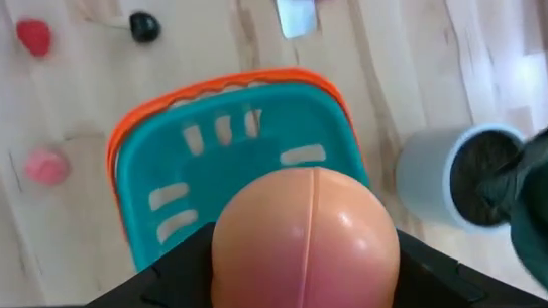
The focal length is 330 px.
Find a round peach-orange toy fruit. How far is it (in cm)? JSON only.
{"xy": [305, 265], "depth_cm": 7.5}
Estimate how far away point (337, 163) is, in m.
0.253
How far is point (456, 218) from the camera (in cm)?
27.5
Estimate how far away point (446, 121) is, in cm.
35.0
